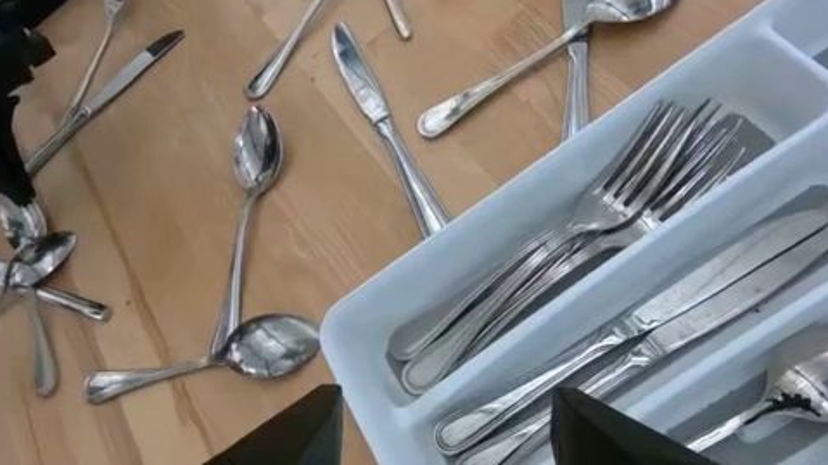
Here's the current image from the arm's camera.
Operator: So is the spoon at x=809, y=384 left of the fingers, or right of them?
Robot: Confirmed: right.
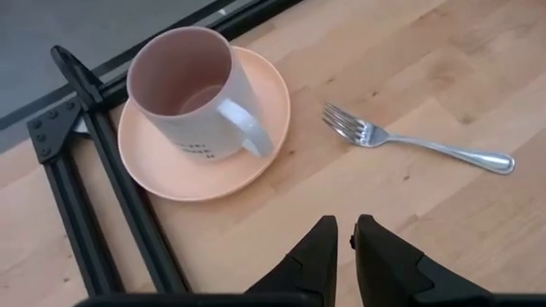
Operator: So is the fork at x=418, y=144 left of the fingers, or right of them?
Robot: Confirmed: right.
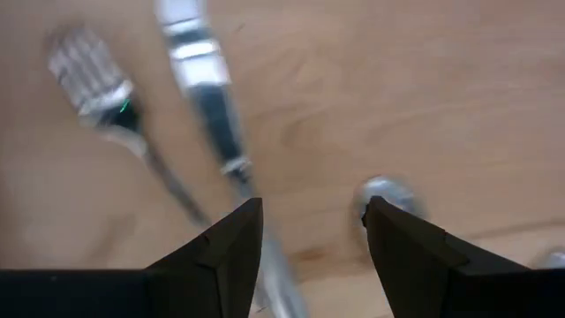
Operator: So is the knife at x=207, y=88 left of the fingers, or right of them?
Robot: Confirmed: left.
